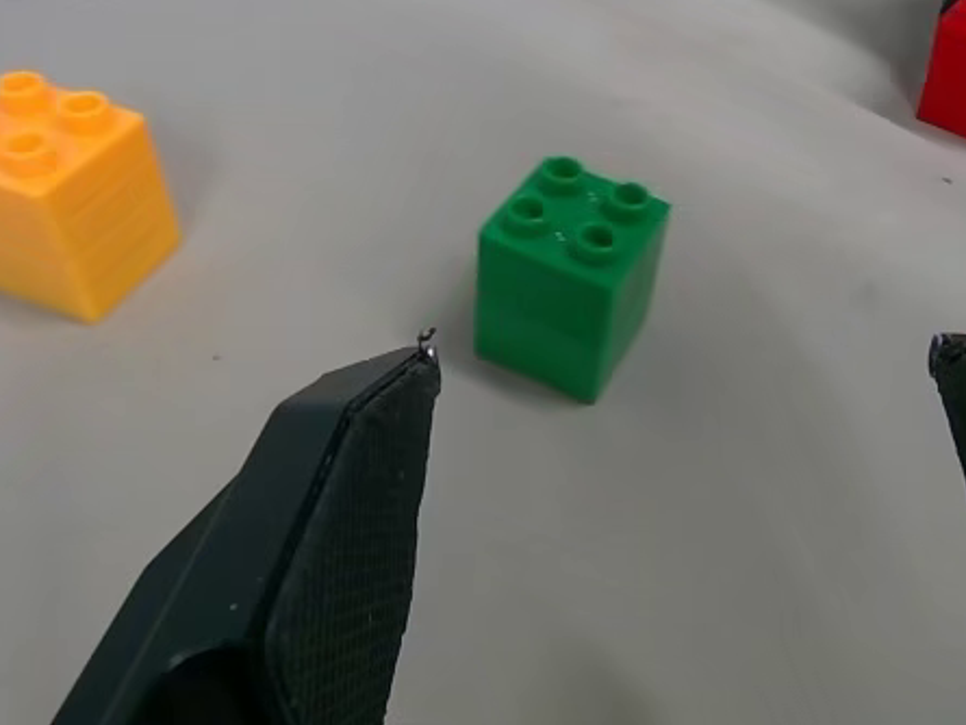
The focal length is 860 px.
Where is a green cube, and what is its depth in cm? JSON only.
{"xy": [572, 248], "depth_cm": 16.9}
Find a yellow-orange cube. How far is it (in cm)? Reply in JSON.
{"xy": [44, 183], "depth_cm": 16.4}
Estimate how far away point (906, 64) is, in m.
0.317
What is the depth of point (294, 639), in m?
0.060
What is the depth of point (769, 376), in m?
0.202
